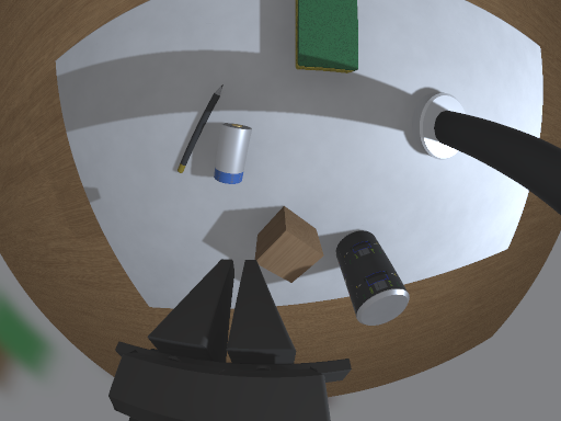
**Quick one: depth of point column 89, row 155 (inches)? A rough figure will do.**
9 inches

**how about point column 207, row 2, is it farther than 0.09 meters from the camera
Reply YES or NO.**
YES

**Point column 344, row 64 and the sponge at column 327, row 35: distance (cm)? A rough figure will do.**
3 centimeters

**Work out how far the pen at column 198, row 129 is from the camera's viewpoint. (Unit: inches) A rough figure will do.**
9 inches

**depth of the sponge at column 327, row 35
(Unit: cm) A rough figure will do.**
16 centimeters

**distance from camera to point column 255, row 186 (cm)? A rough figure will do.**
27 centimeters

